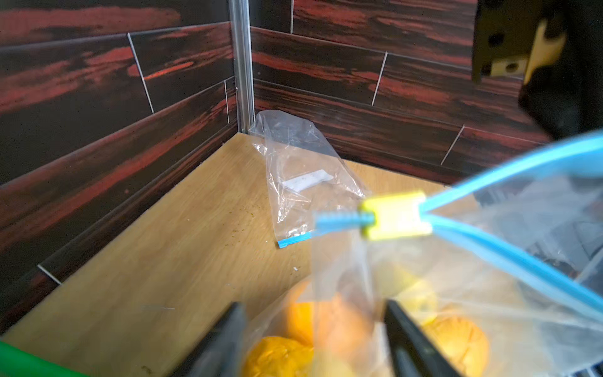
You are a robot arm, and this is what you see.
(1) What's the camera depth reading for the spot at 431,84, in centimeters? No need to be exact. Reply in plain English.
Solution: The spot at 431,84 sits 47 cm from the camera.
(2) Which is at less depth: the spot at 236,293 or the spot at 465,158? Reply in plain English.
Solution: Comparing the spot at 236,293 with the spot at 465,158, the nearer to the camera is the spot at 236,293.
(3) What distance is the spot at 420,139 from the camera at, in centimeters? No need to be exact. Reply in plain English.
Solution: From the viewpoint of this photo, the spot at 420,139 is 54 cm away.
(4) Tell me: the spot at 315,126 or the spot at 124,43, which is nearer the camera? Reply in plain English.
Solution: Of the spot at 315,126 and the spot at 124,43, the shallower in depth is the spot at 124,43.
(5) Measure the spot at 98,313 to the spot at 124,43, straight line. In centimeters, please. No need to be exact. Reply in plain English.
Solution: distance from the spot at 98,313 to the spot at 124,43 is roughly 34 cm
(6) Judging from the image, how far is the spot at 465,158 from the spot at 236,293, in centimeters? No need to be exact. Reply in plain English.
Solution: The distance from the spot at 465,158 to the spot at 236,293 is 59 cm.
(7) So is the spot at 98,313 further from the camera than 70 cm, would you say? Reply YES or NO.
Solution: NO
